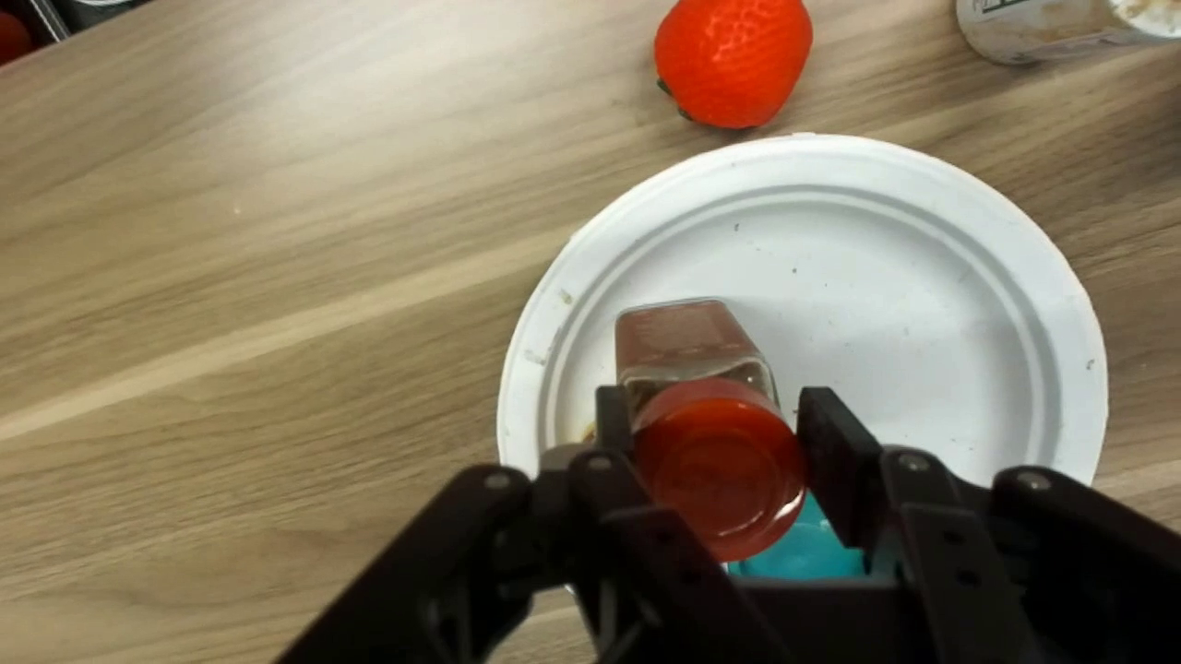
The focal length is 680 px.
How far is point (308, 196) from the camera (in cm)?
25.3
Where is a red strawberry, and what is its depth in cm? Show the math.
Position in the image: (733, 61)
Edge pixels: (655, 65), (805, 65)
Size in the image = 805 - 655 = 150 px
True size ≈ 4.4 cm
Distance from the camera = focal length × true size / size in the image = 680 × 4.4 / 150 = 19.9 cm
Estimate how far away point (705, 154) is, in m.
0.22
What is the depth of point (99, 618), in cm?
32.3
